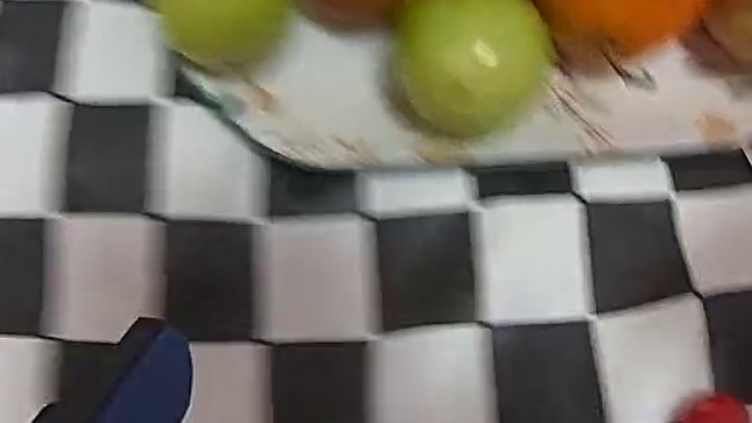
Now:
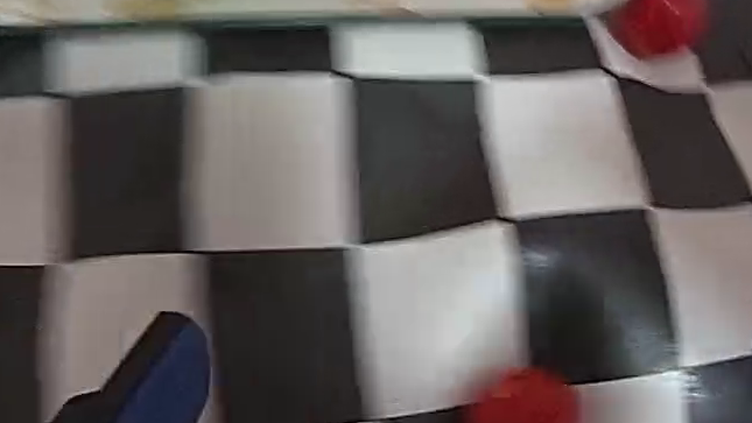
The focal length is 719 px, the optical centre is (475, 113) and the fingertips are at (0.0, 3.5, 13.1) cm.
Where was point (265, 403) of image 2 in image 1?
out of view
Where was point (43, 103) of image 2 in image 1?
[358, 222]
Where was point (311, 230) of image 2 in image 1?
[562, 307]
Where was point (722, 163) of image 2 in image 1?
out of view
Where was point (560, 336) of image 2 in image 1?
[735, 375]
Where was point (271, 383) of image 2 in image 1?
[535, 413]
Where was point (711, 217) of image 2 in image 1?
out of view
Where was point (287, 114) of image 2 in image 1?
[542, 227]
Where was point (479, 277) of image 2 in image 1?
[679, 336]
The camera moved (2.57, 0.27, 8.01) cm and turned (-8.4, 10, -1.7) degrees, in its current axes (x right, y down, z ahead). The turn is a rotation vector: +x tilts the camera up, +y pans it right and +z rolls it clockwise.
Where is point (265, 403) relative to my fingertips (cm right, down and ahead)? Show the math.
Match in image 1: out of view, so can't triangulate
Depth by eye ≈ 15.2 cm
Right of the camera ≈ -4.9 cm
Down from the camera ≈ 6.7 cm
Offset = (right, down, depth) − fingertips = (-4.9, 6.7, 15.2) − (0.0, 3.5, 13.1) = (-4.9, 3.2, 2.1) cm
Is that point where the fingertips would close? no
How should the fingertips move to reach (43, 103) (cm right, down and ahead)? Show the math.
Match in image 1: (358, 222)
Lens distortion: too large to triangulate
Depth by eye ≈ 16.3 cm
Right of the camera ≈ -11.3 cm
Down from the camera ≈ -0.3 cm
Offset = (right, down, depth) − fingertips = (-11.3, -0.3, 16.3) − (0.0, 3.5, 13.1) = (-11.3, -3.8, 3.2) cm
Is that point where the fingertips would close? no
